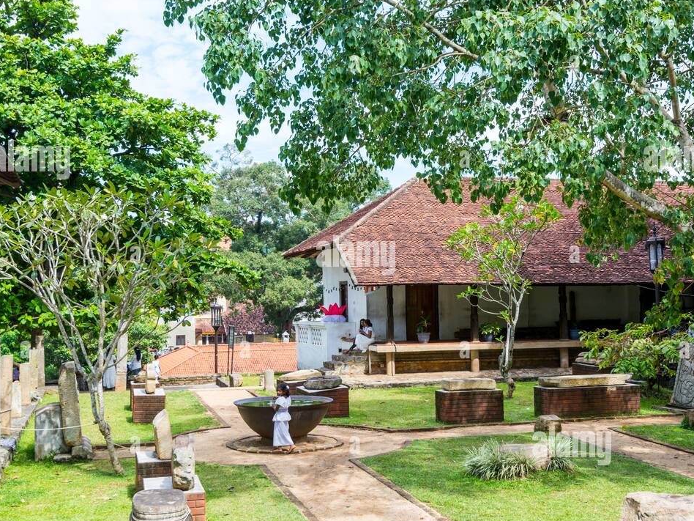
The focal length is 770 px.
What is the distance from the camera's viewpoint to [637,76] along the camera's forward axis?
9.54 m

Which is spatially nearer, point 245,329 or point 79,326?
point 79,326

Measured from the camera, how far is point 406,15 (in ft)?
36.8

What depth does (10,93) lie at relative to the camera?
53.4 feet

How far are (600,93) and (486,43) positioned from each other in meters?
1.54

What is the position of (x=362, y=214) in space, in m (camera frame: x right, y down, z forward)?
(0.54, -1.57, 26.62)

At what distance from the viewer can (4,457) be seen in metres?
11.7

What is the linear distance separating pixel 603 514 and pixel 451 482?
2.32 meters

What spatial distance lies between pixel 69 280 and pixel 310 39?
5.39m

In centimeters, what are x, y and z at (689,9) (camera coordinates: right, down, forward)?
(459, -335, 1044)

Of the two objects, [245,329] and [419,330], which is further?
[245,329]

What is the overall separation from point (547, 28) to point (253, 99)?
13.2ft

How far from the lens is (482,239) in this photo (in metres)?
19.3

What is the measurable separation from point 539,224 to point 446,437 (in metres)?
7.15

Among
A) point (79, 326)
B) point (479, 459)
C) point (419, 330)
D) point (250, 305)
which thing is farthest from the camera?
point (250, 305)

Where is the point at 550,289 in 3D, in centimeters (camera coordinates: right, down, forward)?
(697, 98, 2645)

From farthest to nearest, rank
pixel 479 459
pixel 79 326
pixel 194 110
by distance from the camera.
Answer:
pixel 194 110 > pixel 79 326 > pixel 479 459

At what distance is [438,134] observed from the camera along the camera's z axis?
34.8ft

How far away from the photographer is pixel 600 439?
44.5ft

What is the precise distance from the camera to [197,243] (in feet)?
37.4

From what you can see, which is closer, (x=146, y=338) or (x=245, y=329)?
(x=146, y=338)

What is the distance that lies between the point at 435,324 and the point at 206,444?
42.3 ft

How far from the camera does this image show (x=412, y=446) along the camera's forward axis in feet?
43.8
